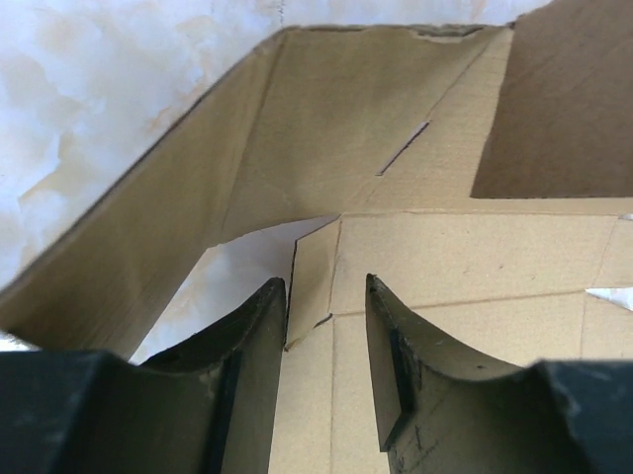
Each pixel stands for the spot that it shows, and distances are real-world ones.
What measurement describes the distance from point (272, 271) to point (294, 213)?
2.6 cm

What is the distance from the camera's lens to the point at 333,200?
164mm

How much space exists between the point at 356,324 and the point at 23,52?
162 millimetres

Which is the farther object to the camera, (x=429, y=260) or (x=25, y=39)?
(x=429, y=260)

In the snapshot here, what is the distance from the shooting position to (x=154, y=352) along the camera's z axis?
0.492 feet

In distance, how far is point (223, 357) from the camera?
0.239ft

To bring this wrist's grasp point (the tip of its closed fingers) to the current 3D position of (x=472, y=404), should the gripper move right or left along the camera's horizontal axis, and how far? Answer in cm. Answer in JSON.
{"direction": "right", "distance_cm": 1.8}

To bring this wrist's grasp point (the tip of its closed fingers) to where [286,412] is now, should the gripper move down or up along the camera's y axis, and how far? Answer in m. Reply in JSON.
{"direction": "down", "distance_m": 0.059}

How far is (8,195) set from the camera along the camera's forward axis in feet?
0.42

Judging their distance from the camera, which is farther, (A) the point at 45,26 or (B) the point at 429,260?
(B) the point at 429,260

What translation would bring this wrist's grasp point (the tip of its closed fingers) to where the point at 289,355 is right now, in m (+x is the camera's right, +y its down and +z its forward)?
(-0.015, 0.032, 0.020)

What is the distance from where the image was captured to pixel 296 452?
17.6cm

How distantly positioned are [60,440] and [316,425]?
0.17 m

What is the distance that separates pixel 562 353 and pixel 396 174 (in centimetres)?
16.6

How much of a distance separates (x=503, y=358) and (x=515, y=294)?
3.7 cm

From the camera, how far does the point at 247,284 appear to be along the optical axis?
16.1 cm

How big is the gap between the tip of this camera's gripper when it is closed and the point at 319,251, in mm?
22

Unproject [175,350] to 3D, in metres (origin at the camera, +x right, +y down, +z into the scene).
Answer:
(-0.030, 0.023, 0.079)

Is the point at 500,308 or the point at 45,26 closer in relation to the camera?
the point at 45,26

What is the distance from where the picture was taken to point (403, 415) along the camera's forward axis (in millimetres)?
76

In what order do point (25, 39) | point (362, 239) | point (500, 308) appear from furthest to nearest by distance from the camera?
point (500, 308) → point (362, 239) → point (25, 39)

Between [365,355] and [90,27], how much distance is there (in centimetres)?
17.2

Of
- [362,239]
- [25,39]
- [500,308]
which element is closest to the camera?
[25,39]

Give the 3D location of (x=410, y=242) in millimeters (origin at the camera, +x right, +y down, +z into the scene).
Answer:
(42, 2, 181)

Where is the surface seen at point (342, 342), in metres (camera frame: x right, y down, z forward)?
(0.010, 0.048, 0.178)

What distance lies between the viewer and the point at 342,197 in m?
0.16

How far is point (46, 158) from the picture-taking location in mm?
131
